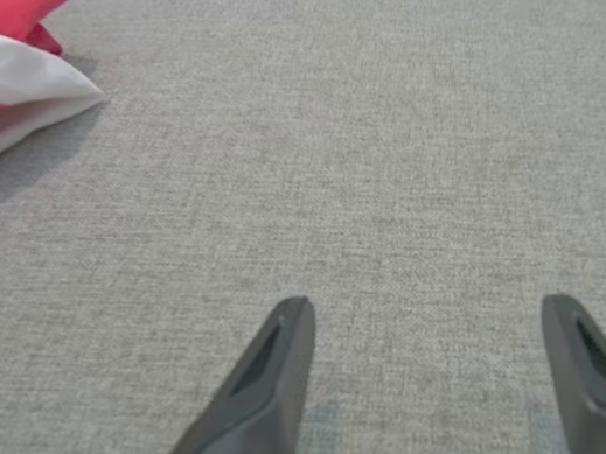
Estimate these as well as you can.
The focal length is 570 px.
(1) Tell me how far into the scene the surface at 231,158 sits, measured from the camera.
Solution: 7.3 in
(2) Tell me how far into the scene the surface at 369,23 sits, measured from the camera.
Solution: 9.5 in
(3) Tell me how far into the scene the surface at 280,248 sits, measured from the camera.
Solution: 6.2 in
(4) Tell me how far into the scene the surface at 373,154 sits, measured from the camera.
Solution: 7.0 in
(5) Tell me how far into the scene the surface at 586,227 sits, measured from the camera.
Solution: 5.7 in
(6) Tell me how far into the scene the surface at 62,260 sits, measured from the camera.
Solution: 6.6 in
